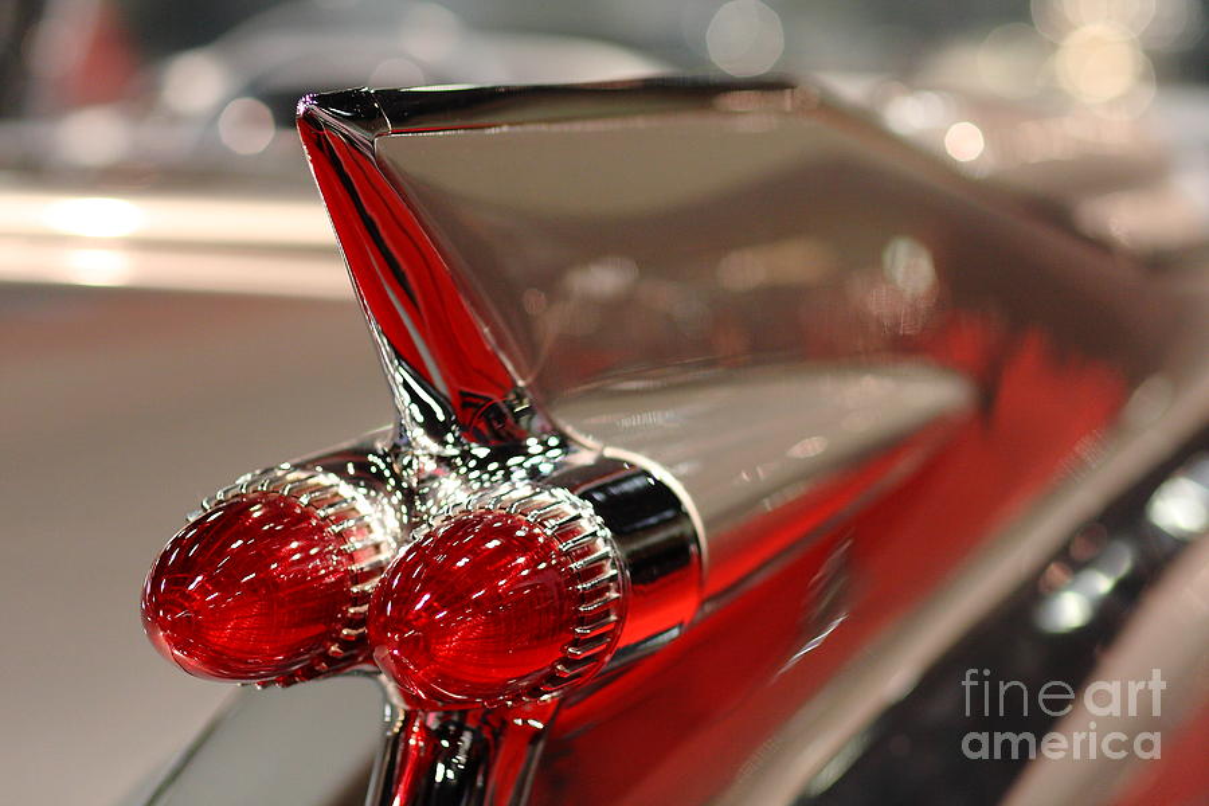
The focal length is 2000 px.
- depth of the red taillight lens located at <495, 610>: 73.2cm.
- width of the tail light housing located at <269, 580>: 10.2cm.
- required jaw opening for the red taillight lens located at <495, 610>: 9.4cm.
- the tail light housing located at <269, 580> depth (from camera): 75.7cm.
